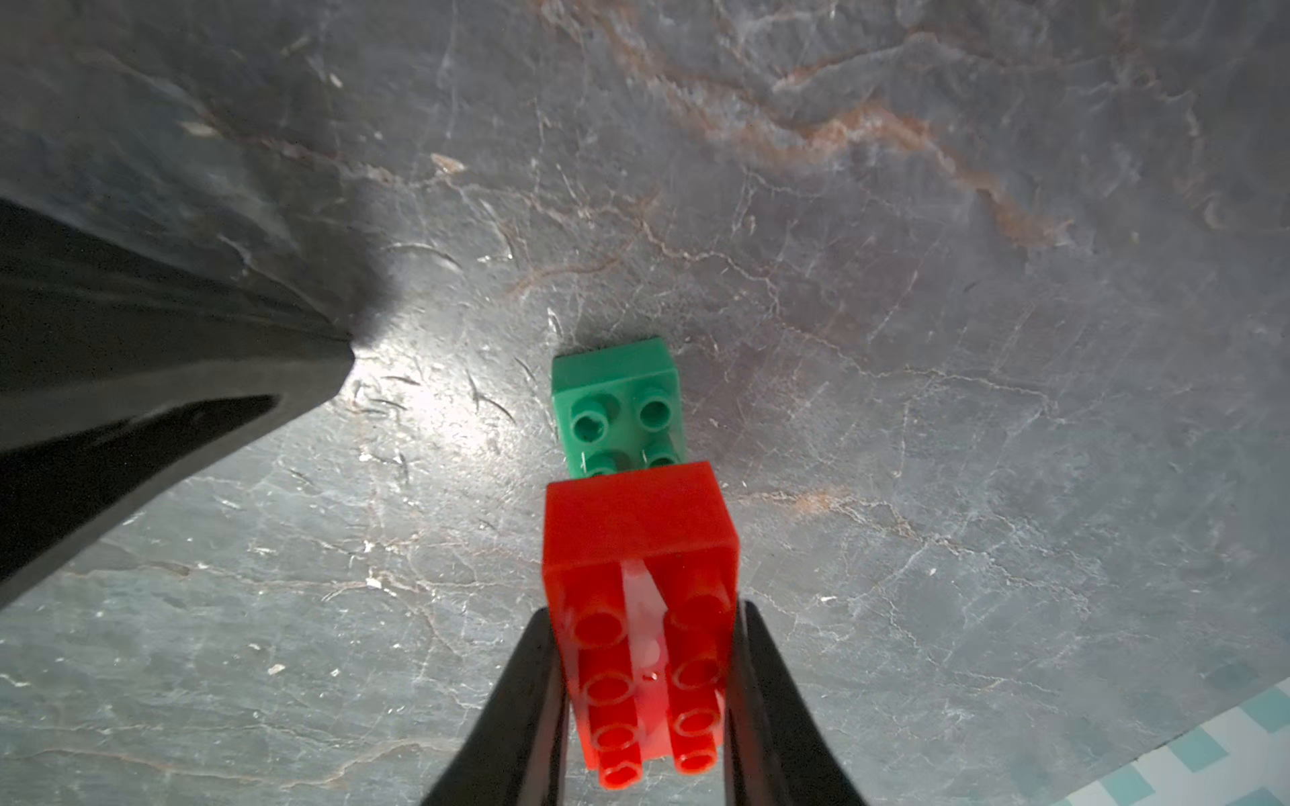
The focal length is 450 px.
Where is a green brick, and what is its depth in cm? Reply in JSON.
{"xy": [615, 390], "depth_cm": 11.0}
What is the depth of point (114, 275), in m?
0.064
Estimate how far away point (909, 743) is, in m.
0.269
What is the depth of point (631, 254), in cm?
11.5
